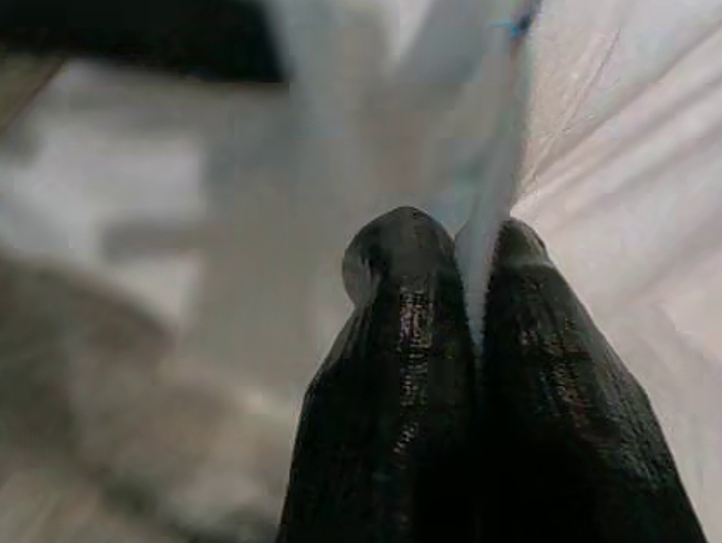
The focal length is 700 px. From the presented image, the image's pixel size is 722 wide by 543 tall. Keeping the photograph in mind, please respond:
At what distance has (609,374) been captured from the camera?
6.4 cm

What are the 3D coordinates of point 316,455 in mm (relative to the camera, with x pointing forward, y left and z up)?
(61, 4, -15)

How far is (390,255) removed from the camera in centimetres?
7.7

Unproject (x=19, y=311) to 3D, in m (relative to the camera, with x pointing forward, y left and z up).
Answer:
(0.886, 0.418, -0.046)

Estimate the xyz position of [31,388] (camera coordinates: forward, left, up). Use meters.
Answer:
(0.845, 0.381, -0.134)

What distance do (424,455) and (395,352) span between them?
10 mm

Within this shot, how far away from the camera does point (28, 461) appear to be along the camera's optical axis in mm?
808

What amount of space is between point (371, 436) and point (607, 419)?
0.067 ft

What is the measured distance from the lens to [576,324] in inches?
2.70

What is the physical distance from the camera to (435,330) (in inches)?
2.67

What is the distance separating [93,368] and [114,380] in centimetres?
3.1

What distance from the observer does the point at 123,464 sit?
0.803 m

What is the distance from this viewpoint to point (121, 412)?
0.830 meters

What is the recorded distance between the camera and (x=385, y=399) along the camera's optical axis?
6.1cm

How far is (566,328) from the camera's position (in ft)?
0.223
